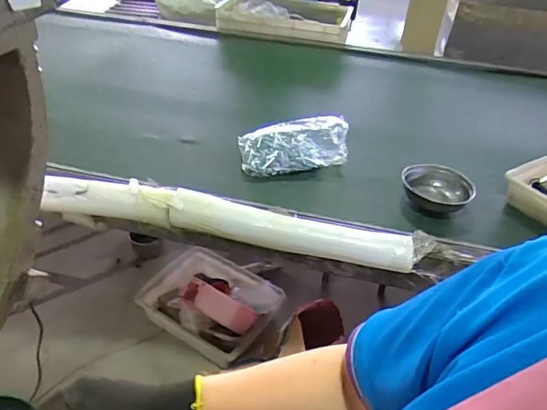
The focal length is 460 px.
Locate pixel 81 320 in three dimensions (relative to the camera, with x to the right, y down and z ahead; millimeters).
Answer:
(-765, 460, 1817)

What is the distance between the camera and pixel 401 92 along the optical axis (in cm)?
153.8

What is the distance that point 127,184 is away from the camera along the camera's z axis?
993mm

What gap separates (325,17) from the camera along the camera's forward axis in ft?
7.533

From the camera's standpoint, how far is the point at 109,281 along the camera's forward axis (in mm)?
2040

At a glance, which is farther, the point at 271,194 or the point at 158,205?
the point at 271,194

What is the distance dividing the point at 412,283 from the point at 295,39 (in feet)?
4.917

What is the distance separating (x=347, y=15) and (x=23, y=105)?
2554 mm

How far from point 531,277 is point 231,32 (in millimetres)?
2037

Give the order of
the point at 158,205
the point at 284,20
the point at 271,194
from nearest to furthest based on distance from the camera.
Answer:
the point at 158,205 → the point at 271,194 → the point at 284,20

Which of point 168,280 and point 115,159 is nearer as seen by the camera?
point 115,159

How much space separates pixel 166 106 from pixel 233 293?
831mm

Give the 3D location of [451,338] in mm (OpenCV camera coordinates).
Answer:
(102, 77, 261)

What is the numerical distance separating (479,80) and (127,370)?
1.614 meters

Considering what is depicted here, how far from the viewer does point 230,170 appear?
1151 millimetres

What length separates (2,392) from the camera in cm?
160.6

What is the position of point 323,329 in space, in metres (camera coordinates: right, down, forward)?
(0.160, 0.396, 1.452)

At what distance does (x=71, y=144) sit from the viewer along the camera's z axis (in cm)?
111.7

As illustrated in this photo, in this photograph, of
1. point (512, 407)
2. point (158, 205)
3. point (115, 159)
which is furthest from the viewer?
point (115, 159)

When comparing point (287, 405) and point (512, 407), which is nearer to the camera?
point (512, 407)

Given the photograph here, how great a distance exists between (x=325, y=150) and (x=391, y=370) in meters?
0.884

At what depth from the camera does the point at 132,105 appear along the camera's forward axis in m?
1.326

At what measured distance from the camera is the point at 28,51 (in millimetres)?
269
